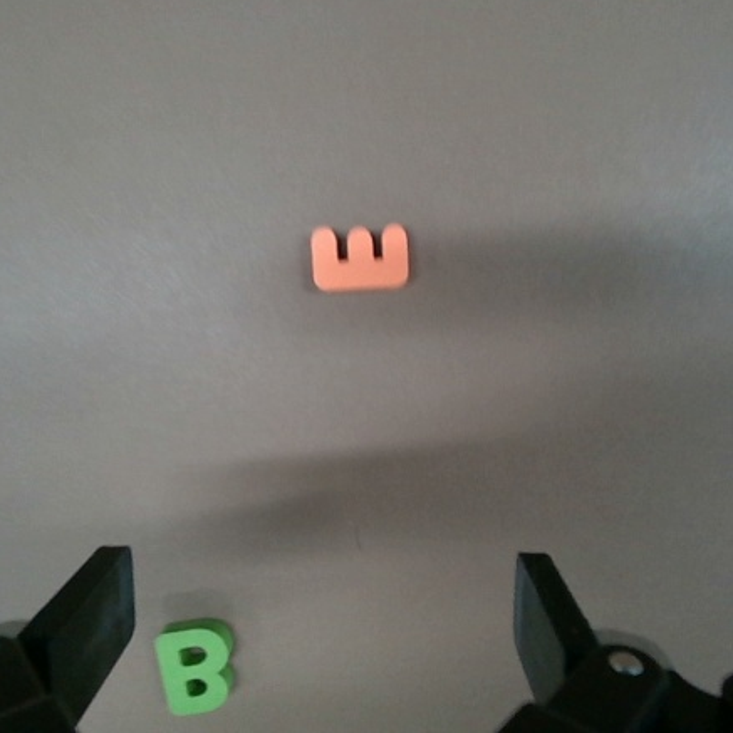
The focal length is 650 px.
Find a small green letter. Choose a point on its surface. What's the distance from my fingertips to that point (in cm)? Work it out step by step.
Where the fingertips would meet: at (325, 583), depth ≈ 16.4 cm
Small green letter: at (195, 649), depth ≈ 23.5 cm
Forward = object depth - fingertip depth = 23.5 - 16.4 = 7.1 cm
Right of the fingertips ≈ -5.2 cm
Down from the fingertips ≈ 5.1 cm
Total distance = sqrt(forward^2 + right^2 + down^2) = sqrt(7.1^2 + (-5.2)^2 + 5.1^2) = 10.2 cm
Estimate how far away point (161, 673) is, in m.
0.236
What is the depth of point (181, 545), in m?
0.232
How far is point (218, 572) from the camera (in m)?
0.233
